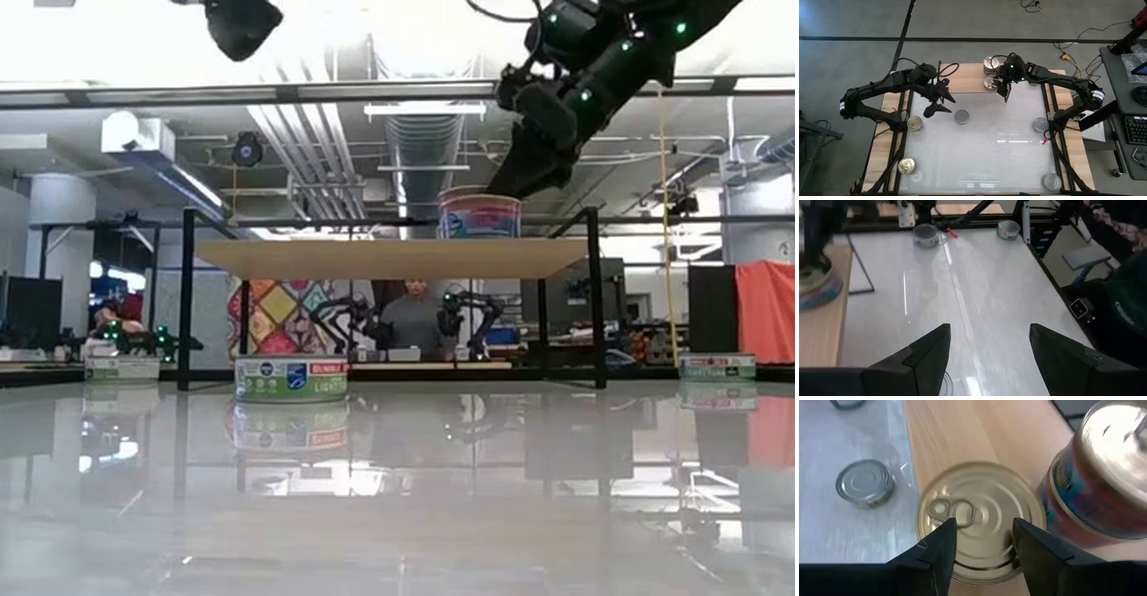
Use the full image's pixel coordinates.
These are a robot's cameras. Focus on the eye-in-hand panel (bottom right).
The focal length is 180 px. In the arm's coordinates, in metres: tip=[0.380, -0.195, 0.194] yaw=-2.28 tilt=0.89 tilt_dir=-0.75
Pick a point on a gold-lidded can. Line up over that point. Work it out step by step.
Gold-lidded can: pixel (978, 520)
Where the gripper would land: (987, 535)
Gap right in the picture ≈ -0.006 m
Gap up in the picture ≈ 0.011 m
Picture right, in the arm's axes = (cos(yaw), sin(yaw)) = (cos(-2.28), sin(-2.28)) = (-0.651, -0.759)
Picture up, in the arm's axes = (-sin(yaw), cos(yaw)) = (0.759, -0.651)
Move = gap right × picture right + gap up × picture up = -0.006 × (-0.651, -0.759) + 0.011 × (0.759, -0.651) = (0.012, -0.003) m
New position = tip + move = (0.380, -0.195) + (0.012, -0.003) = (0.392, -0.198) m
Distance to move = √(0.012² + (-0.003)²) = 0.012 m
Lined up before moving (within 0.02 m)? 0.012 < 0.02, so yes
